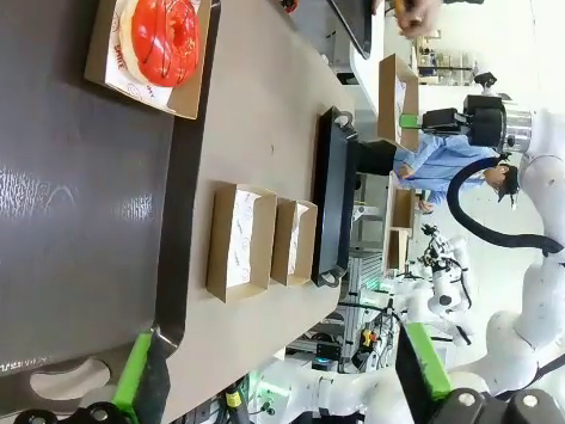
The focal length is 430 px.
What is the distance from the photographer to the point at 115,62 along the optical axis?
31.8 cm

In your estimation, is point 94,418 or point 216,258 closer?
point 94,418

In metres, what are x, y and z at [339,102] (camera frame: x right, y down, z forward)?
(0.146, -0.279, 1.071)

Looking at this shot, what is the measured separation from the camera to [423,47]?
4.428 m

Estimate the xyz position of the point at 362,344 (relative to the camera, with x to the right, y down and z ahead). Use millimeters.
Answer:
(502, 840, 2621)

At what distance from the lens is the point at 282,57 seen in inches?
27.52

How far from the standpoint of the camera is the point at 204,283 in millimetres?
520

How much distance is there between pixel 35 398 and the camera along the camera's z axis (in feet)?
0.839

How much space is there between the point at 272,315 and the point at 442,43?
15.329 feet

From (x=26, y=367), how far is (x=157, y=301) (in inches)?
6.60

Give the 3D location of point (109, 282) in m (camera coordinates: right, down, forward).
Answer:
(-0.151, 0.062, 0.355)

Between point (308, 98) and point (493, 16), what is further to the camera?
point (493, 16)

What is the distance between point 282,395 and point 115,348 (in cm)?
76.6

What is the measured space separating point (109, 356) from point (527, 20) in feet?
17.165

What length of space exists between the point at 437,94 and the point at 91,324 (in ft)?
14.682

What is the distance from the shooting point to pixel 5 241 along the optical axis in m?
0.252

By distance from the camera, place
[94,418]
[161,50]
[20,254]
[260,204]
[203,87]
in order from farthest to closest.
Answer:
[260,204], [203,87], [161,50], [20,254], [94,418]

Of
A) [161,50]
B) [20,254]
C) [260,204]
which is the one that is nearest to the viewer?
[20,254]

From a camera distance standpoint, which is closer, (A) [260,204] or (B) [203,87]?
(B) [203,87]

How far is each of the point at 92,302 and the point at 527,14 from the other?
5266 millimetres

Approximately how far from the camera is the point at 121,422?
90 millimetres

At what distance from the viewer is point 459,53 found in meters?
4.385

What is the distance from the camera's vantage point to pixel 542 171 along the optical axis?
651 mm
